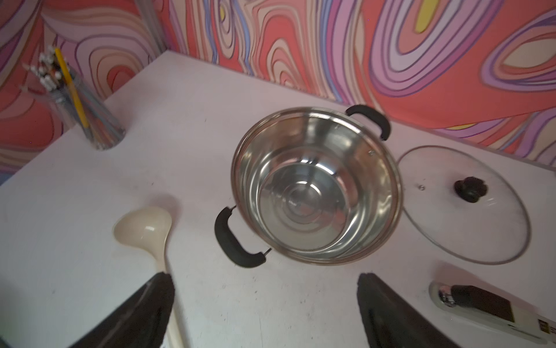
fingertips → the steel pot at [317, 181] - 13.5 inches
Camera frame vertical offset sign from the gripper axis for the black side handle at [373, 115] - up
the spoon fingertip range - 14.8 inches
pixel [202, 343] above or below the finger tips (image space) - below
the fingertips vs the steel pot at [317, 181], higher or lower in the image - lower
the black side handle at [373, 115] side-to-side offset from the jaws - 7.4 inches right
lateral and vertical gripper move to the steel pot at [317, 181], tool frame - 3.9 inches right; 4.5 inches down
